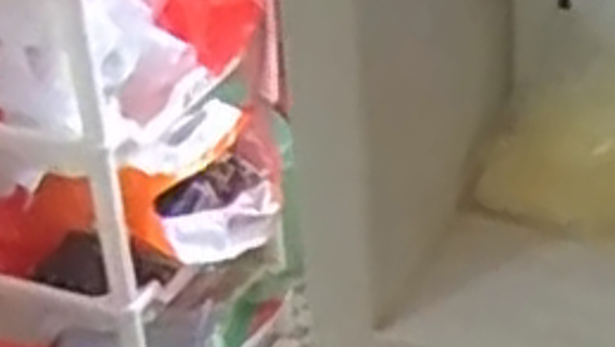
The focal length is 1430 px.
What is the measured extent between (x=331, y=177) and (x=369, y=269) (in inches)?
2.04

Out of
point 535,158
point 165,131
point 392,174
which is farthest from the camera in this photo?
point 165,131

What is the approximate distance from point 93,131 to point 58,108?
0.089 metres

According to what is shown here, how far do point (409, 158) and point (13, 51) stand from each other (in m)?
1.062

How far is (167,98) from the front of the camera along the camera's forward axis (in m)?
1.787

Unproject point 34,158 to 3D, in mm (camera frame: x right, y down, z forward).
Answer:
(-327, -18, 1767)

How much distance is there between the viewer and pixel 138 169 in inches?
66.30

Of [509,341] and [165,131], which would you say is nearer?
[509,341]

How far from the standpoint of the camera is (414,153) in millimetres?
720

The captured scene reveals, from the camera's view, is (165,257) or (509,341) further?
(165,257)

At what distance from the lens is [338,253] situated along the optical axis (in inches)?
27.63

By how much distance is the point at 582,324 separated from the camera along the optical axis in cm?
72.6

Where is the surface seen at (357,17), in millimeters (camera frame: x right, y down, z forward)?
(22, -69, 640)

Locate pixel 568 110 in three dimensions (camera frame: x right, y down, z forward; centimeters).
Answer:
(13.9, -3.4, 75.4)

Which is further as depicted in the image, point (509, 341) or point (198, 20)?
point (198, 20)

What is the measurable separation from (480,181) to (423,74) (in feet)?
0.356

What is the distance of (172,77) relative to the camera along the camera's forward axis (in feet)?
5.853

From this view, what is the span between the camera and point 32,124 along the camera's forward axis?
67.76 inches

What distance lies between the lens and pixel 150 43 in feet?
5.809

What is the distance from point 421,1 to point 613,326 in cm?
19.3

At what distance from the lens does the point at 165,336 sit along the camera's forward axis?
199.3cm

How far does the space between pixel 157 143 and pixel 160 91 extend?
0.086 m

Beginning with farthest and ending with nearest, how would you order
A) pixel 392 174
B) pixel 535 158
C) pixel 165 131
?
pixel 165 131
pixel 535 158
pixel 392 174
